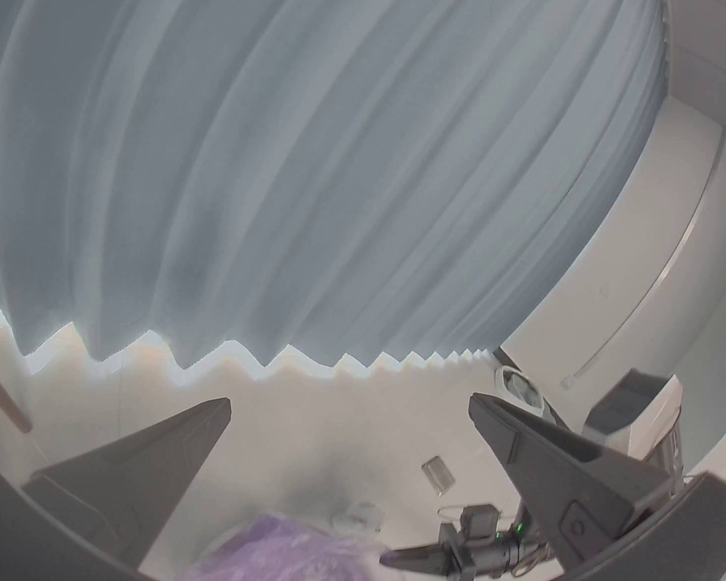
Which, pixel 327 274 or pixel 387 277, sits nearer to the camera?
pixel 327 274

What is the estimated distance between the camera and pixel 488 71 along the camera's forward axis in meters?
0.401

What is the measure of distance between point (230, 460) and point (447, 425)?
804 mm

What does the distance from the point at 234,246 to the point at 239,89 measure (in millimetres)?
239

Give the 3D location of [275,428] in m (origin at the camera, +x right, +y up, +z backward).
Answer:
(-0.214, -0.350, -0.580)

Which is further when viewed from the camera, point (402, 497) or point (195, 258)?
point (402, 497)

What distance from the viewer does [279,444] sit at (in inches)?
21.71

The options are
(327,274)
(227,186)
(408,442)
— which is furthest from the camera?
(408,442)

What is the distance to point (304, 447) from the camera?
0.580 metres

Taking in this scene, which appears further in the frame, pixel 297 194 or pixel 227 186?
pixel 297 194

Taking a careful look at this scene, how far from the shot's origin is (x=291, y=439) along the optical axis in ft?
1.898

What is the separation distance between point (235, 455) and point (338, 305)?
1.429 ft

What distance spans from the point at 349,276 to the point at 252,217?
0.306 meters

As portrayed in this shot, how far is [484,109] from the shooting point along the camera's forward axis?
1.475 feet

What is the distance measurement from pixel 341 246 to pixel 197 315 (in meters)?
0.314

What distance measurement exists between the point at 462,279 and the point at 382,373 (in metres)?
0.470

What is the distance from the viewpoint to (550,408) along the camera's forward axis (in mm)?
1579

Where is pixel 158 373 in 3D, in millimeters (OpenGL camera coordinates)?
(-475, -204, -484)

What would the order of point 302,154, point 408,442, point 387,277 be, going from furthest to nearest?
point 408,442 > point 387,277 > point 302,154

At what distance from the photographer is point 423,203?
544 millimetres

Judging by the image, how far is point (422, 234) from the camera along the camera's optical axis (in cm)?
58.1

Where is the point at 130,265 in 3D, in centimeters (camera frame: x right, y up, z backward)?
(-40.0, 3.9, -34.1)

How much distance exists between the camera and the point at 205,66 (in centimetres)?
22.1
